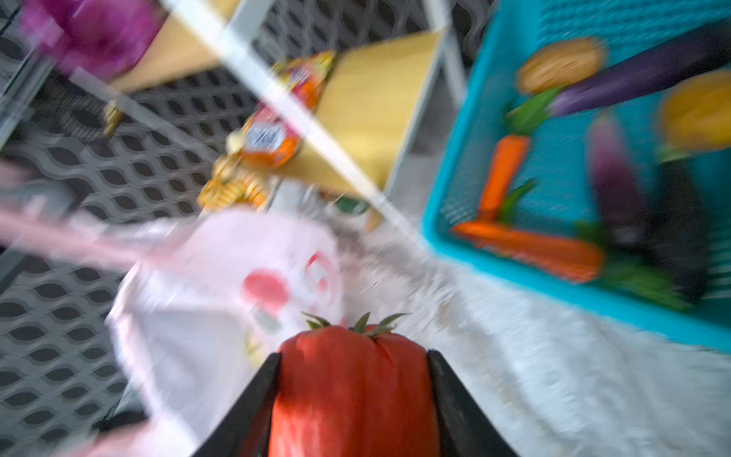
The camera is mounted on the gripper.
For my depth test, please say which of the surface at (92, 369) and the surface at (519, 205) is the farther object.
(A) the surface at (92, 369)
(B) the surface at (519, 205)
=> (A) the surface at (92, 369)
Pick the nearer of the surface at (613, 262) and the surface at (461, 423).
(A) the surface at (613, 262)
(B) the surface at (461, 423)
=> (B) the surface at (461, 423)
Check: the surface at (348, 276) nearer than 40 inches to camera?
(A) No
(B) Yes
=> (B) Yes
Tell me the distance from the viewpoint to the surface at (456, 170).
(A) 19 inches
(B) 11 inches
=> (B) 11 inches
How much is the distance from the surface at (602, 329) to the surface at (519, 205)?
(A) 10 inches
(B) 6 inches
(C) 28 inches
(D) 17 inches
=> (B) 6 inches
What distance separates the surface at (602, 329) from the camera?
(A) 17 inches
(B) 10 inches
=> (B) 10 inches
